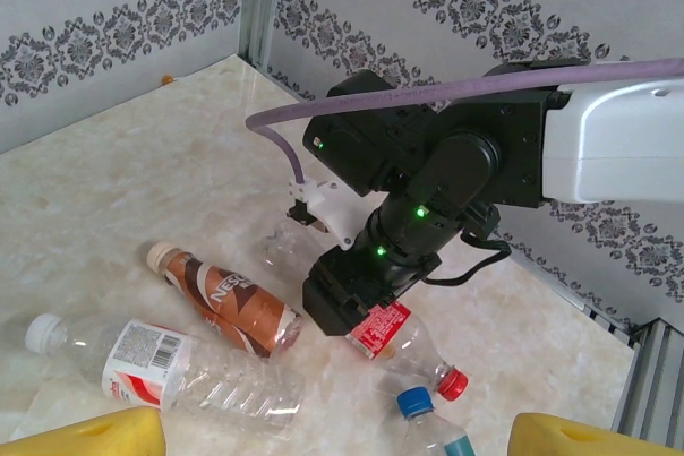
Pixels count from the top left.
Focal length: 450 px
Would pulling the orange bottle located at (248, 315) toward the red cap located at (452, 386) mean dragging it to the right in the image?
Yes
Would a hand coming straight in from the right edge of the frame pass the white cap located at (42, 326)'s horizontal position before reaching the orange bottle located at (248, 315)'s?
No
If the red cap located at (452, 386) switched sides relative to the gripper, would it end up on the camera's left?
Yes
